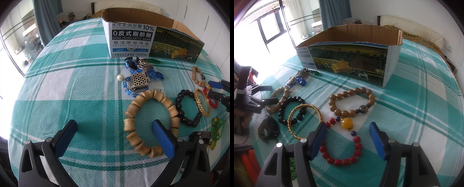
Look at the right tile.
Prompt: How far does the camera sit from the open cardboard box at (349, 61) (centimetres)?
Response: approx. 15.8 centimetres

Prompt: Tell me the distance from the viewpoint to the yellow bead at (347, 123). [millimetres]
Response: approx. 119 millimetres

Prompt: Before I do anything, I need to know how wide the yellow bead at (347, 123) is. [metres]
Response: approx. 0.017 metres

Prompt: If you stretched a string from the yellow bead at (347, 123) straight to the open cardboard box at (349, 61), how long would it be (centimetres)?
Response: approx. 11.2 centimetres

